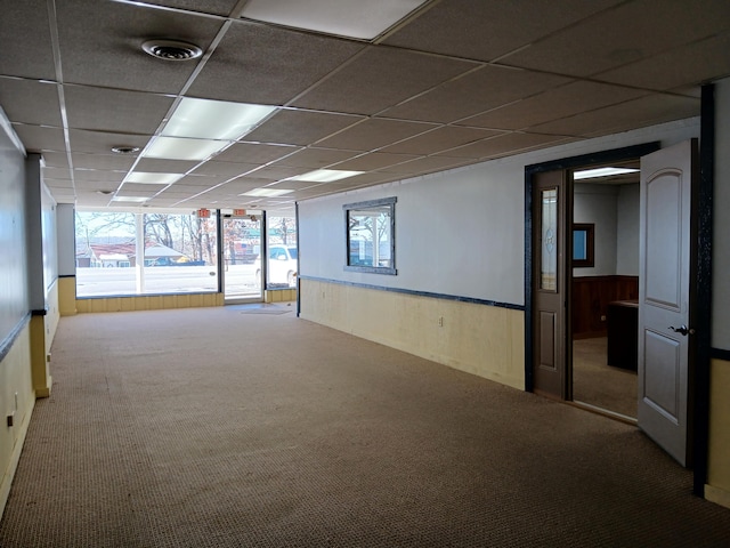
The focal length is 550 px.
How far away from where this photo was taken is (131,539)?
2.75m

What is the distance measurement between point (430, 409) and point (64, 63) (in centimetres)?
372

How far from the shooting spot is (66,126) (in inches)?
157

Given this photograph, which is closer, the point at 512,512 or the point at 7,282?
the point at 512,512

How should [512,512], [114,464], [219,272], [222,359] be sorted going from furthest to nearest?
[219,272] > [222,359] > [114,464] > [512,512]

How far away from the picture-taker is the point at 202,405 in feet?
16.5

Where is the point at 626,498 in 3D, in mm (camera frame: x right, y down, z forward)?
(1506, 1289, 3184)

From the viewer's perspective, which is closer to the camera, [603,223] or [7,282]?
[7,282]

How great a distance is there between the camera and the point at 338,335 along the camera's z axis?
8891mm

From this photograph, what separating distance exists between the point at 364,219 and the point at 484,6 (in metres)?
6.55

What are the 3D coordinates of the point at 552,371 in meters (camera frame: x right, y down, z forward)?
(1.77, 0.92, 5.21)

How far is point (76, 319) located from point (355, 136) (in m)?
8.81

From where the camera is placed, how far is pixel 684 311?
3.53 metres

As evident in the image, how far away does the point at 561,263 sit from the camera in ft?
16.6

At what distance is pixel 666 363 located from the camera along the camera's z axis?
12.4 feet

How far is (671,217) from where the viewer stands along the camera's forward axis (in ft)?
12.2

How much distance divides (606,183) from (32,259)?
7555 millimetres

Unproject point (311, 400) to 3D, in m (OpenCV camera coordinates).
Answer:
(-0.50, 1.18, 5.18)

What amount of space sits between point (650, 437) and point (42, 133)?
510 centimetres

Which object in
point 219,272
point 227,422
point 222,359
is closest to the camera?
point 227,422

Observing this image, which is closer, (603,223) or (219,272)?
(603,223)

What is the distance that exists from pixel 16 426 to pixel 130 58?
9.19 ft

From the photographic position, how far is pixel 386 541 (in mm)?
2725
